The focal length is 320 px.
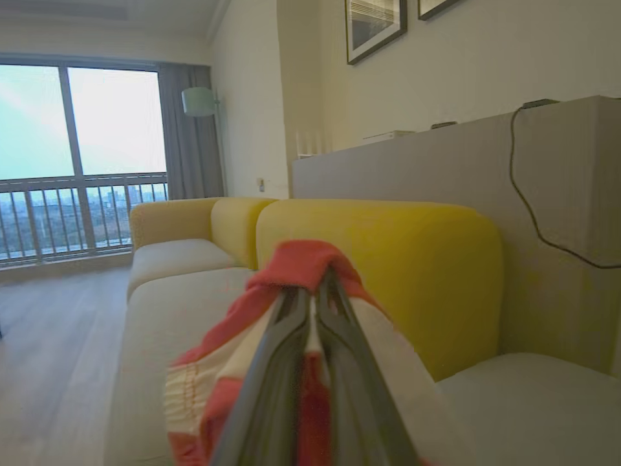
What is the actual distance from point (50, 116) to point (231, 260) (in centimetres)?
290.0

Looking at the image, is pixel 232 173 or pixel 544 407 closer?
pixel 544 407

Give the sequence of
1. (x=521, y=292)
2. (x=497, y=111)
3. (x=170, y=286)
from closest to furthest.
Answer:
(x=521, y=292)
(x=497, y=111)
(x=170, y=286)

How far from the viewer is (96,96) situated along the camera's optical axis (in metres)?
3.30

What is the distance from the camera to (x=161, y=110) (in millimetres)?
3399

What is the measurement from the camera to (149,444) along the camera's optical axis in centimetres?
50.0

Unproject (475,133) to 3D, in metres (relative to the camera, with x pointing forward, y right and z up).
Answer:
(0.827, 0.431, 0.259)

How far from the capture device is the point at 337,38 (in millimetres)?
1809

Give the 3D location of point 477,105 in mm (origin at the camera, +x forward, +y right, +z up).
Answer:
(1105, 583, 443)

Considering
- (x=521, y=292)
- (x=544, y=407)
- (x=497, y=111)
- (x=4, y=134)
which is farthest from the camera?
(x=4, y=134)

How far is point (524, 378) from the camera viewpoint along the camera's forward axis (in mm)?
563

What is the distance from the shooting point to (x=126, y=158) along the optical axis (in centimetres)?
347.7

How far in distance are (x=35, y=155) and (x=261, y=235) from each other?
3100 millimetres

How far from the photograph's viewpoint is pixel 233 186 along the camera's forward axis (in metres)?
3.17

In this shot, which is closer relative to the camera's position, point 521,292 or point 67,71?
point 521,292

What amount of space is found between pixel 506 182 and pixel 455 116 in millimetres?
538

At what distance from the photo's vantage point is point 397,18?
1.35 metres

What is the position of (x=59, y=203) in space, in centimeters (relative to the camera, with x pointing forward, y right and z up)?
(324.2, -261.9, 30.9)

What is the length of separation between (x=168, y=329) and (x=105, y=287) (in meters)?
2.25

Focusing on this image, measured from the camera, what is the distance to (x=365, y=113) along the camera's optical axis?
1.67 meters

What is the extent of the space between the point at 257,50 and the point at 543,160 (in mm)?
2040

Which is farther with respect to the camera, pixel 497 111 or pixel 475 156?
pixel 497 111

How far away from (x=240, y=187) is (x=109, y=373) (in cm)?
194.2
